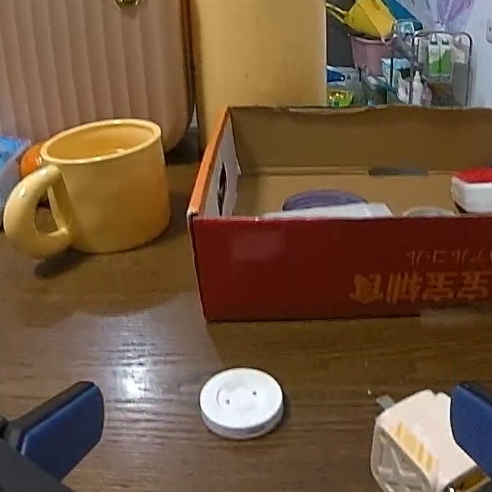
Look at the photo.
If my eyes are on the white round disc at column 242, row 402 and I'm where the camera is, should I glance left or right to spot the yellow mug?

left

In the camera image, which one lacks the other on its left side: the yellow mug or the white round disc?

the yellow mug

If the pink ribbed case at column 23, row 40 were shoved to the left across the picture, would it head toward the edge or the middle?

the edge

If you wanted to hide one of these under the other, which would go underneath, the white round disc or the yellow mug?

the white round disc

